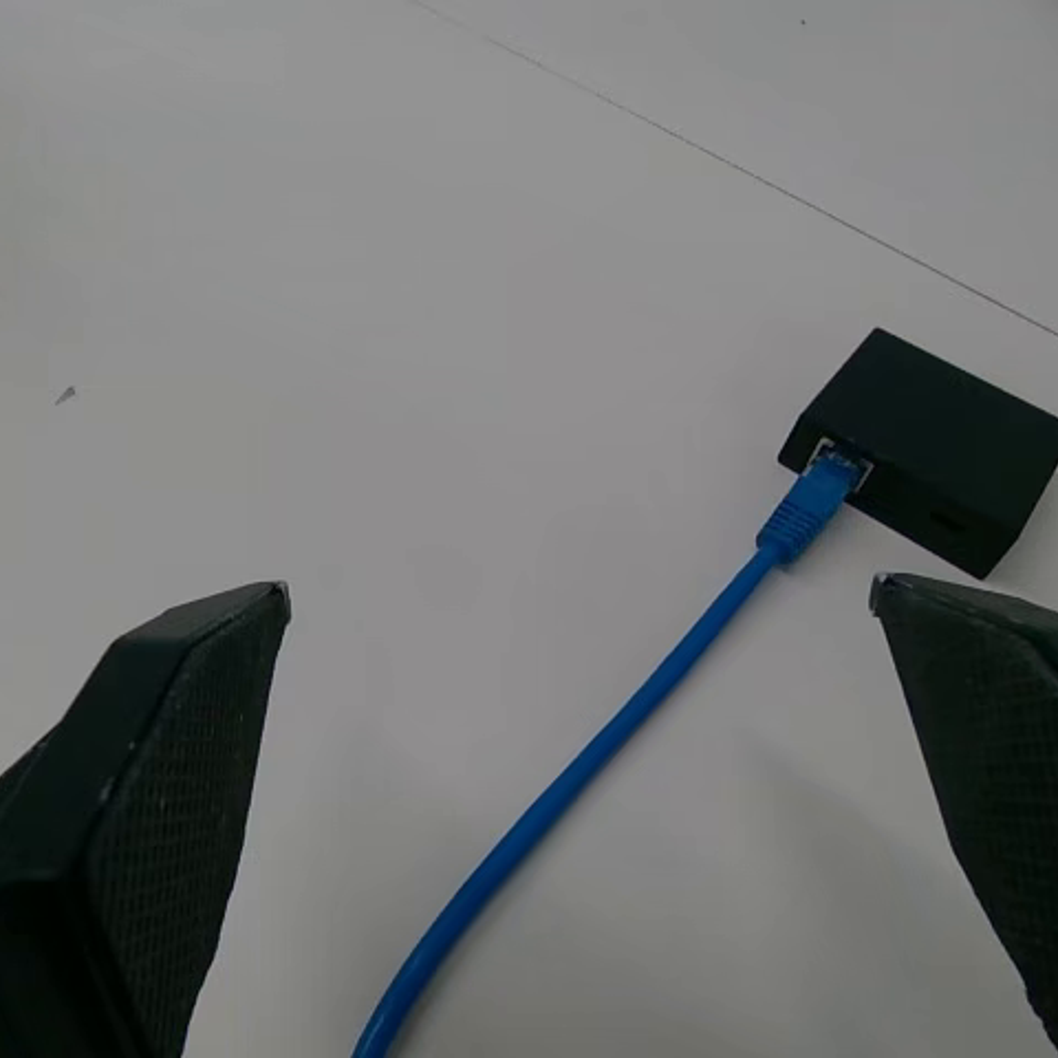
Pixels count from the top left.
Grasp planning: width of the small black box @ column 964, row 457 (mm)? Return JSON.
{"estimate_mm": 51}
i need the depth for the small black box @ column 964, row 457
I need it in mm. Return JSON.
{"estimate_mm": 194}
